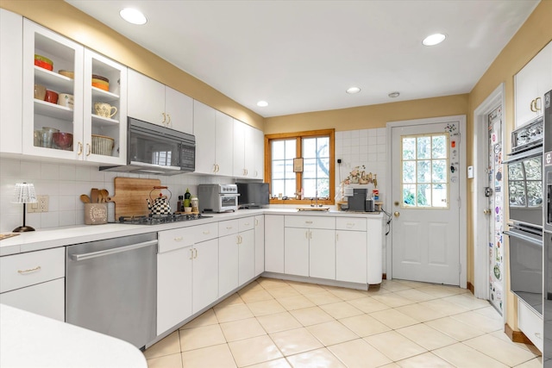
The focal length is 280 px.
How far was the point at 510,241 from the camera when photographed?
6.59 feet

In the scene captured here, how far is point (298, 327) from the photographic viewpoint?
7.98 feet

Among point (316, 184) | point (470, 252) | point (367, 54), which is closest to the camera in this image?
point (367, 54)

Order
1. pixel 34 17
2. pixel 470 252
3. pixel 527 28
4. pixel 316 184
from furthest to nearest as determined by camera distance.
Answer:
pixel 316 184, pixel 470 252, pixel 527 28, pixel 34 17

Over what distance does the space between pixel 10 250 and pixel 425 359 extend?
2560mm

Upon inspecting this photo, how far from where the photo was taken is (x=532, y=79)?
189cm

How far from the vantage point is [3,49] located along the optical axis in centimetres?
154

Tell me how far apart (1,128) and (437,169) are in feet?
13.7

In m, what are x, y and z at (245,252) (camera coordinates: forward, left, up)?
(3.31, 0.36, -0.81)

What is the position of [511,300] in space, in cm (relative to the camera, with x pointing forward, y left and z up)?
(222, -187, -93)

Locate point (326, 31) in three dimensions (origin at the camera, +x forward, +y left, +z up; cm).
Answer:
(217, -39, 119)

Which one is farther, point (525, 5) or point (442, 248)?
point (442, 248)

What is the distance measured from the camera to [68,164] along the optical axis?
2086 millimetres

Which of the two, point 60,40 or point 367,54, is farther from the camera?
point 367,54

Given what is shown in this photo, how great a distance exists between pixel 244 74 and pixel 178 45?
0.77 m

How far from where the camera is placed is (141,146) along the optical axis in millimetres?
2293

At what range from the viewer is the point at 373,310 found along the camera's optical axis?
2775mm

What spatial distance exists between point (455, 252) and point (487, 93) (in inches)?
75.1

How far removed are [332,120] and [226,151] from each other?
171 centimetres

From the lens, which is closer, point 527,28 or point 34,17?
point 34,17

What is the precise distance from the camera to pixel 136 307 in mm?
1908

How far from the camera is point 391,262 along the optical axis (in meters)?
3.77

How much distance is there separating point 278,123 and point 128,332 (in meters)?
3.46
